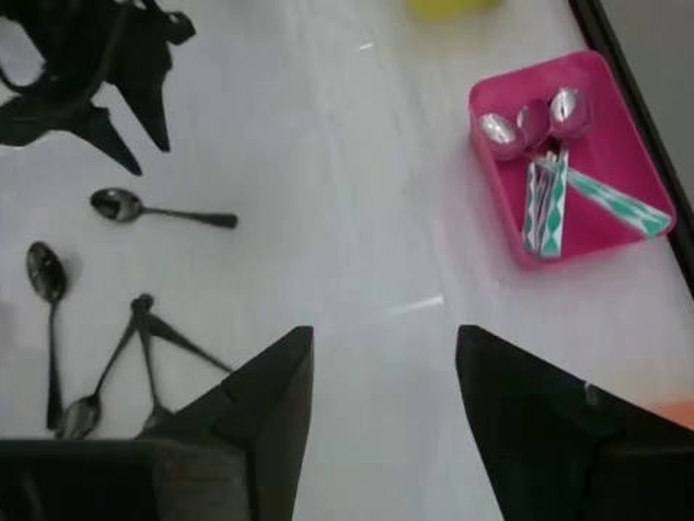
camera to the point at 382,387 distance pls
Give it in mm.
451 mm
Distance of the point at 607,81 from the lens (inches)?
16.9 in
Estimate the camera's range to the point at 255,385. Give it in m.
0.073 m
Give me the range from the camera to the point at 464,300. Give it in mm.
461 mm
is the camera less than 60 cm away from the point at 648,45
nope
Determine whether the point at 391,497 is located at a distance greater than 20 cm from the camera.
yep
